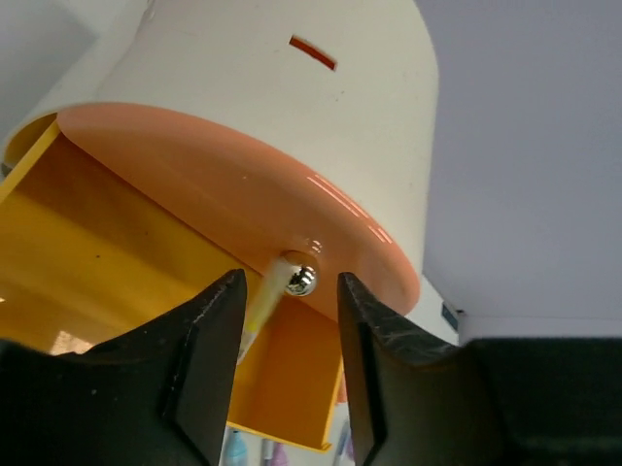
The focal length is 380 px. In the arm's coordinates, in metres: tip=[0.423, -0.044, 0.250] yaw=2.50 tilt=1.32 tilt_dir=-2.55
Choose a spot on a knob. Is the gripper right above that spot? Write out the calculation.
Knob: pixel (300, 280)
Spot straight below the gripper: (128, 299)
Gap right in the image ≈ 0.023 m
Gap up in the image ≈ 0.005 m
Image right, in the arm's axes = (cos(yaw), sin(yaw)) = (cos(2.50), sin(2.50)) = (-0.801, 0.598)
Image up, in the arm's axes = (-sin(yaw), cos(yaw)) = (-0.598, -0.801)
Move = gap right · image right + gap up · image up = 0.023 · (-0.801, 0.598) + 0.005 · (-0.598, -0.801) = (-0.021, 0.010) m
Goal = tip + move = (0.423, -0.044) + (-0.021, 0.010) = (0.402, -0.034) m
Distance to move = √((-0.021)² + 0.010²) = 0.023 m
Lined up (within 0.02 m)? 0.023 ≥ 0.02, so no
